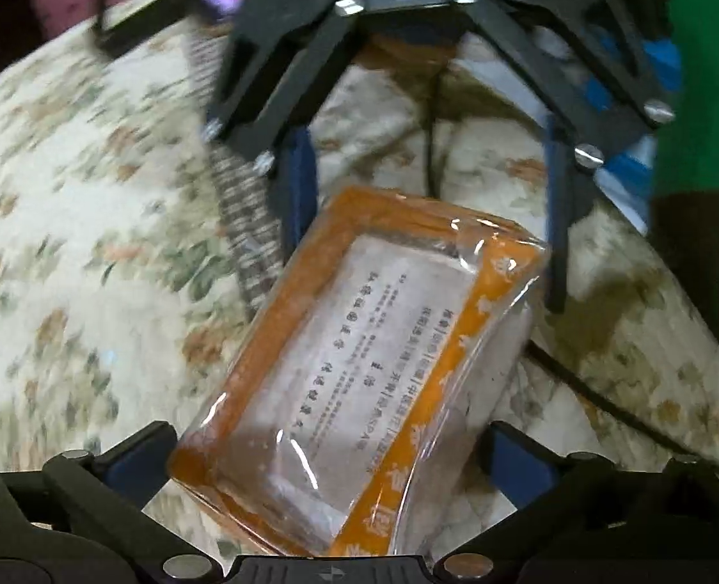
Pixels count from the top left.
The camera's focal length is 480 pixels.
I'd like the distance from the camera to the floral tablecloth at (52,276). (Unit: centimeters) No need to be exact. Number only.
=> 20
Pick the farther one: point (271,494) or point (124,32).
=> point (124,32)
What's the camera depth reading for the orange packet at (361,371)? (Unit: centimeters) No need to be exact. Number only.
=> 12
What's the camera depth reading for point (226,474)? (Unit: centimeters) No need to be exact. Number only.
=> 12
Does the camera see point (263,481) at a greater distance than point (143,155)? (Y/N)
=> N
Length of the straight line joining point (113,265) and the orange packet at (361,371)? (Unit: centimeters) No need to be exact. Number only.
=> 14
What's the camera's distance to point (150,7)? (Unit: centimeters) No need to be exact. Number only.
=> 33
